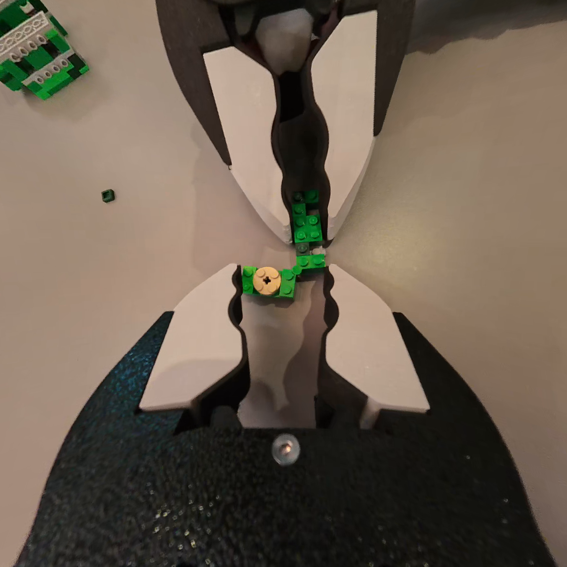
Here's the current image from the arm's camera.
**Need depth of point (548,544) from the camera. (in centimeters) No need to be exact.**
11 centimeters.

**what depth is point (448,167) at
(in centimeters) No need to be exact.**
15 centimeters.

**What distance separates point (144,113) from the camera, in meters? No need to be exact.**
0.19 meters.

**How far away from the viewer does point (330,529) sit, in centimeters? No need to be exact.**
4 centimeters.

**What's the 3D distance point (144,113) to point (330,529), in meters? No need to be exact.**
0.26 meters.

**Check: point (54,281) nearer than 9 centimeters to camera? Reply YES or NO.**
NO.

